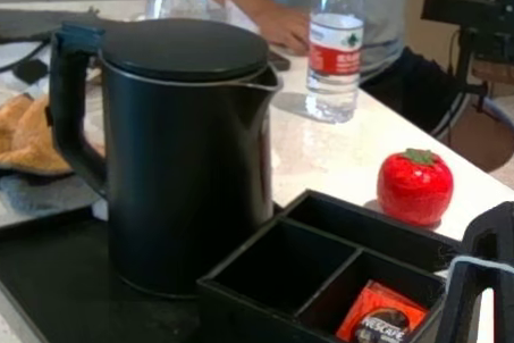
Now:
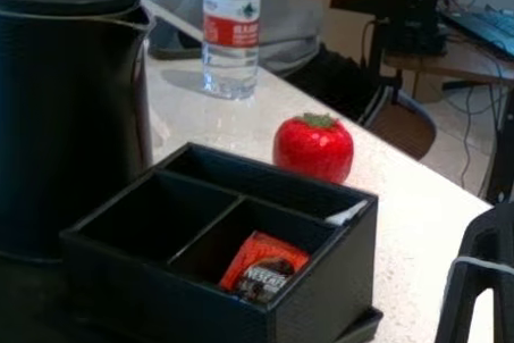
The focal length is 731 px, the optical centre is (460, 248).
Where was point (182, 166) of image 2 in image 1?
[303, 214]
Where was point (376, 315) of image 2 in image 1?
out of view
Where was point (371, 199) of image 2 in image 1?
hidden
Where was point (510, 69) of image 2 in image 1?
out of view
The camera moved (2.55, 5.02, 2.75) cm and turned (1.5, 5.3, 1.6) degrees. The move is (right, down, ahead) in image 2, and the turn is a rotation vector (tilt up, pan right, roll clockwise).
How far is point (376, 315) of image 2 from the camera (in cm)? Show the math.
In image 1: out of view, so can't triangulate
Depth by eye ≈ 51.7 cm
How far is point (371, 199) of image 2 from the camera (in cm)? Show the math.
In image 1: hidden, so can't triangulate
Depth by eye ≈ 48.1 cm
